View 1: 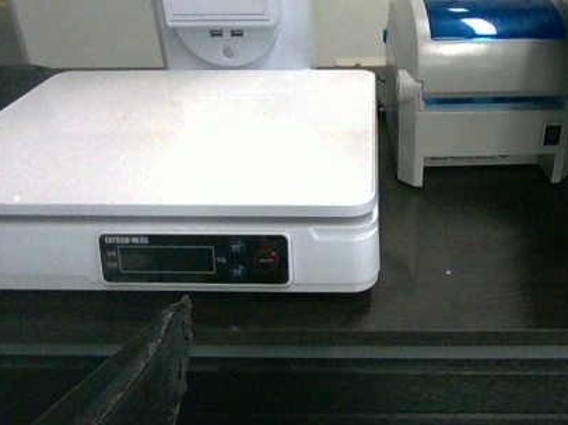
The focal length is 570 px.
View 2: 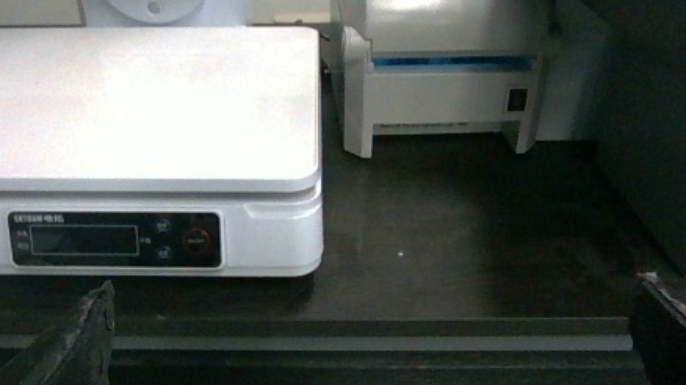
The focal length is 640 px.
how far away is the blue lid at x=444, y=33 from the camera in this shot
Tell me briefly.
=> 50.9 cm from the camera.
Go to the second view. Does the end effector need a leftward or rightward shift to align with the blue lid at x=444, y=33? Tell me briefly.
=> Confirmed: right.
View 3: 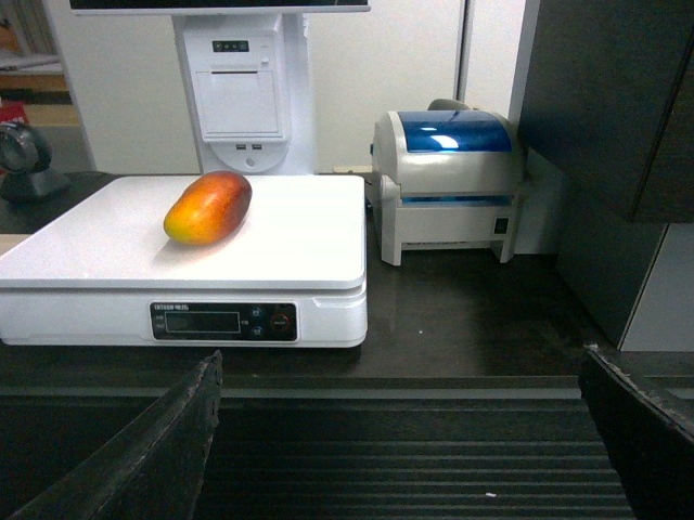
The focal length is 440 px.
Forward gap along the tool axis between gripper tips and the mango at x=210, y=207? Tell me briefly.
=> Estimated 30.4 cm.
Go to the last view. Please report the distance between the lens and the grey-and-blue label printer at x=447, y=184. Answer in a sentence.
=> The camera is 51.4 cm from the grey-and-blue label printer at x=447, y=184.
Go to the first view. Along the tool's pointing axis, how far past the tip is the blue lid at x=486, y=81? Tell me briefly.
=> The blue lid at x=486, y=81 is 41.9 cm ahead.
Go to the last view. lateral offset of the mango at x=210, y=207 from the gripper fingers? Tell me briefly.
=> 15.0 cm left, roughly.
